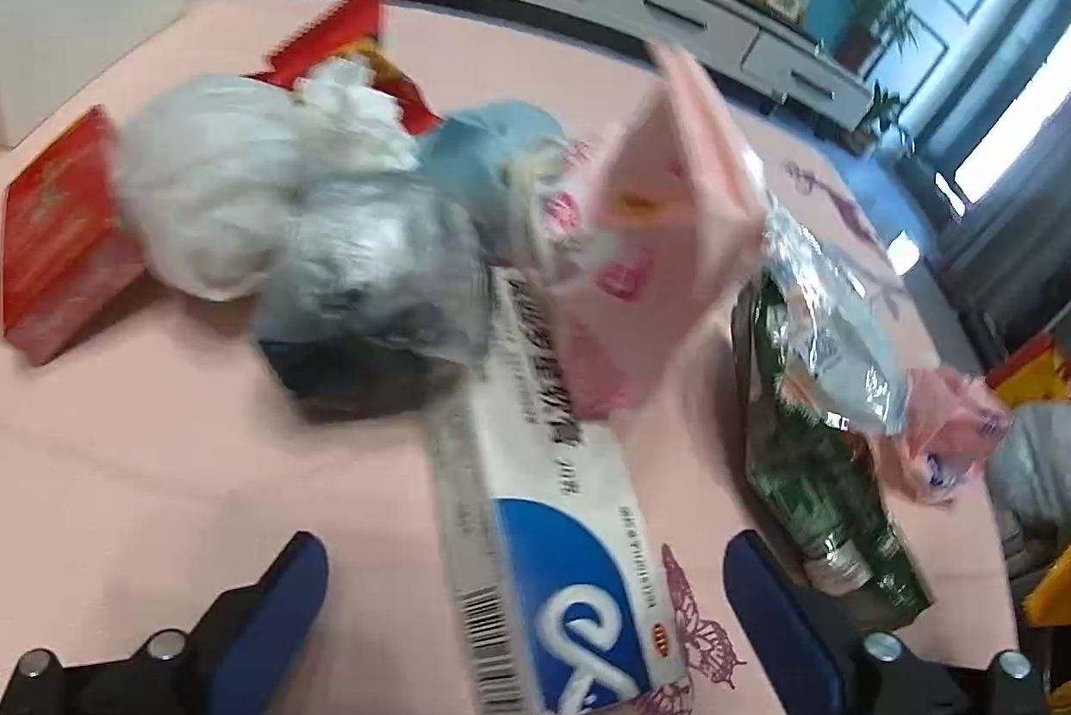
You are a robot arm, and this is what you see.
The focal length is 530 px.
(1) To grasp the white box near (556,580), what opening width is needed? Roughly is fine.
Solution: 5 centimetres.
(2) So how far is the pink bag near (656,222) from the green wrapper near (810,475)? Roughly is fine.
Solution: 10 centimetres.
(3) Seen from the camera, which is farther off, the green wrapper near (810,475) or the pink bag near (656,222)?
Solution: The green wrapper.
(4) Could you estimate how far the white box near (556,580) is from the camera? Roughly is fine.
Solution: 12 centimetres.
